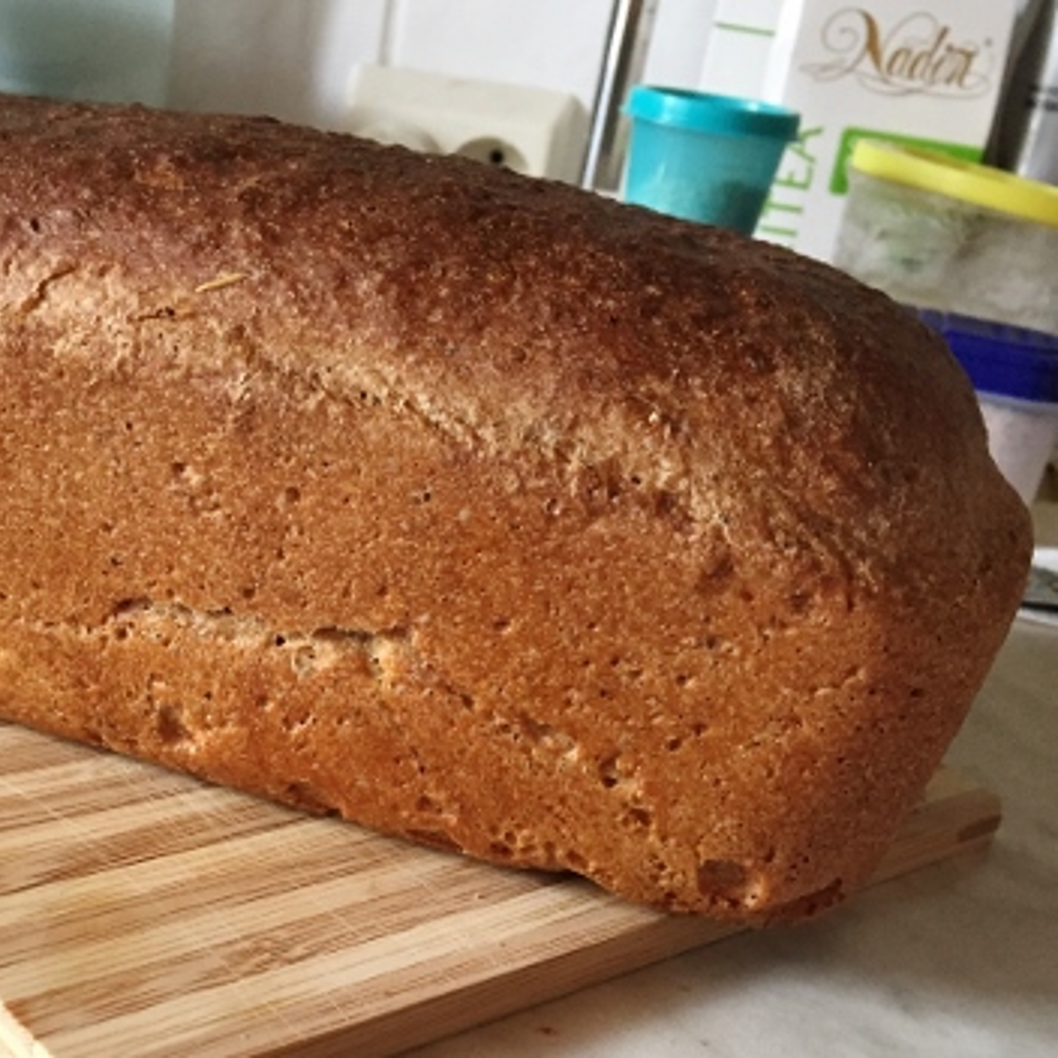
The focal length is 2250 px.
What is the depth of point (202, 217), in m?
0.766
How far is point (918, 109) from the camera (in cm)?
119.3
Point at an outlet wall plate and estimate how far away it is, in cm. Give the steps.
Position in the image: (470, 118)
Endpoints: (347, 94), (581, 142)
Apparent size = √((581 − 347)² + (142 − 94)²) = 239 px
Actual size ≈ 13.0 cm
Depth = focal length × actual size ÷ apparent size = 2250 × 13.0 ÷ 239 = 122.4 cm
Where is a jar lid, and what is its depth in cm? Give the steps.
Position in the image: (710, 112)
Endpoints: (629, 100), (795, 124)
Apparent size = √((795 − 629)² + (124 − 100)²) = 168 px
Actual size ≈ 8.0 cm
Depth = focal length × actual size ÷ apparent size = 2250 × 8.0 ÷ 168 = 107.1 cm
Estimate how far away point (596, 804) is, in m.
0.765
